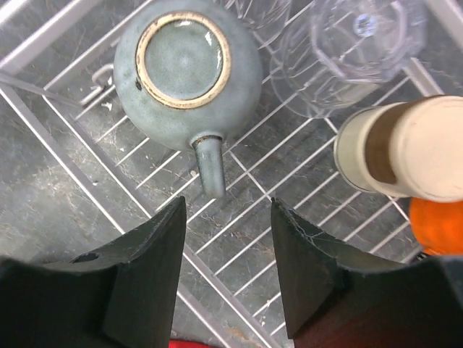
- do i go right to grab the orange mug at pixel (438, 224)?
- yes
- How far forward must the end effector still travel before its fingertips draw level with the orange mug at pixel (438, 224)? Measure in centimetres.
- 2.9cm
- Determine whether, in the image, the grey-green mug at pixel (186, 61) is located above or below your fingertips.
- above
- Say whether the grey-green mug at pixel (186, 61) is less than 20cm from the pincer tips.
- yes
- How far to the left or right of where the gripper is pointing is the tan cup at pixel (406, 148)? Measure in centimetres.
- right 10.7cm
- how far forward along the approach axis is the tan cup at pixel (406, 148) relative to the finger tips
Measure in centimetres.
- 3.7cm
